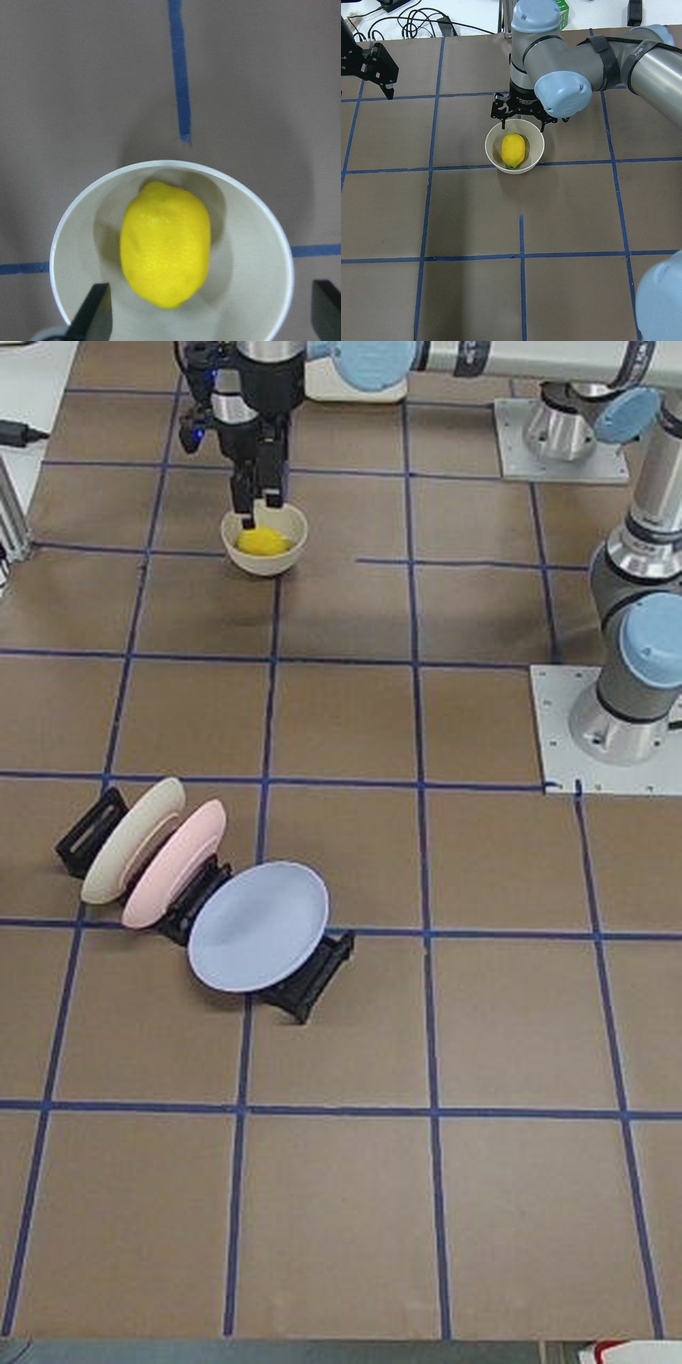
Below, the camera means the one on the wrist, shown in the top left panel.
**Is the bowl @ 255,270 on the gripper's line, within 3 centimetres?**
no

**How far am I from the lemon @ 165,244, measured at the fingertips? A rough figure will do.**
approx 0.05 metres

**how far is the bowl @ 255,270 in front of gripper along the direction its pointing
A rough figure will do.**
About 0.07 metres along the axis.

